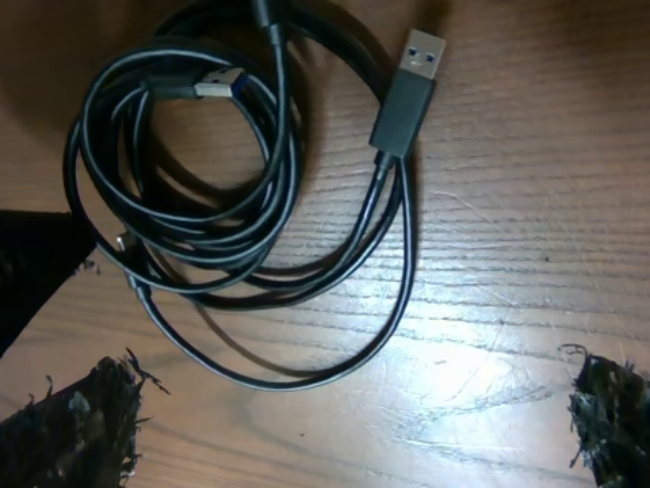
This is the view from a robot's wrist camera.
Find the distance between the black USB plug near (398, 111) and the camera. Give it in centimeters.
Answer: 14.3
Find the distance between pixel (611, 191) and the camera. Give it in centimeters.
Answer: 15.0
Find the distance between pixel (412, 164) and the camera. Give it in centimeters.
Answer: 16.8
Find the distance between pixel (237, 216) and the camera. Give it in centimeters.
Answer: 18.4
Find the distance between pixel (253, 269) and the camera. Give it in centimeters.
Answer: 19.7
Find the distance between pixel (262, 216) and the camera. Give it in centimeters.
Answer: 17.5
